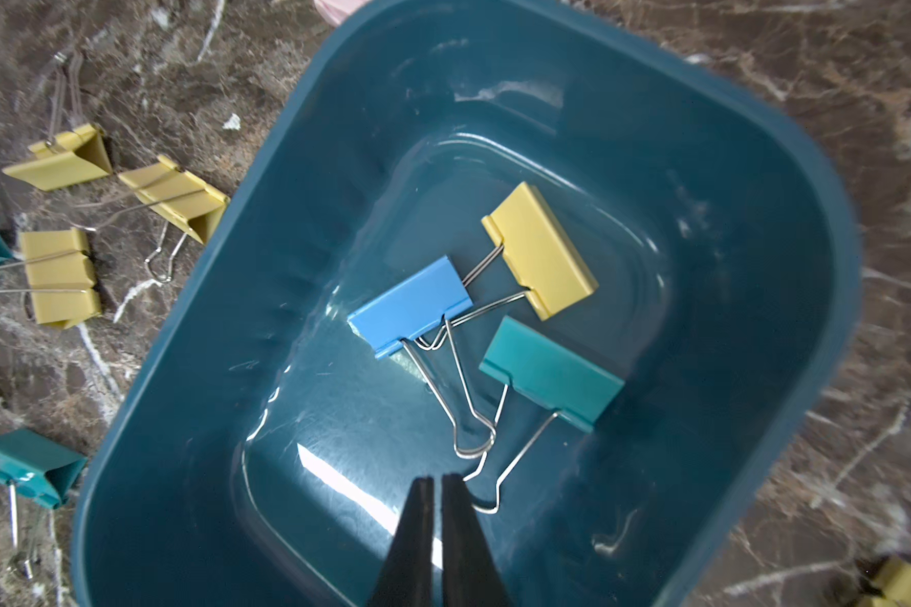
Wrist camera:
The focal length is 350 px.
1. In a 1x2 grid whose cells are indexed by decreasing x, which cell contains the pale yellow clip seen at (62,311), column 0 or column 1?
column 1
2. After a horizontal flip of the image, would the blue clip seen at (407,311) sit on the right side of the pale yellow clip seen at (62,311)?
no
